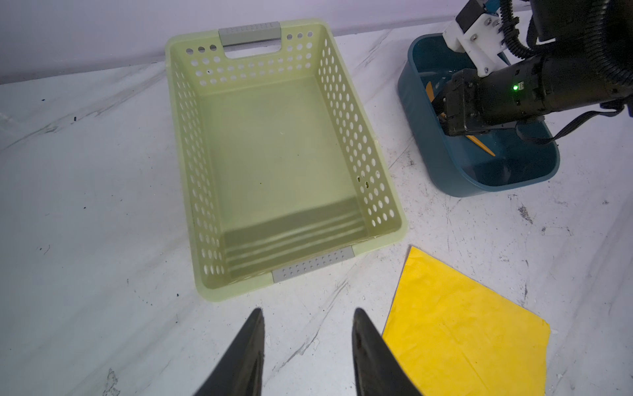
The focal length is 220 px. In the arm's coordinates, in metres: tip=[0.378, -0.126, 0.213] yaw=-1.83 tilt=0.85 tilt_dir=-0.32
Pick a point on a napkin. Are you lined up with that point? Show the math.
Napkin: at (472, 329)
Going straight down, the gripper lands at: (297, 302)
Error right in the image ≈ 0.221 m
Error up in the image ≈ -0.033 m
Image right, in the arm's axes = (cos(yaw), sin(yaw)) = (cos(-1.83), sin(-1.83)) = (-0.256, -0.967)
Image up, in the arm's axes = (-sin(yaw), cos(yaw)) = (0.967, -0.256)
Move = error right × image right + error up × image up = 0.221 × (-0.256, -0.967) + (-0.033) × (0.967, -0.256) = (-0.088, -0.205) m
Target = tip + move = (0.378, -0.126) + (-0.088, -0.205) = (0.290, -0.331) m
Distance to move = √((-0.088)² + (-0.205)²) = 0.223 m
Lined up (within 0.02 m)? 0.223 ≥ 0.02, so no
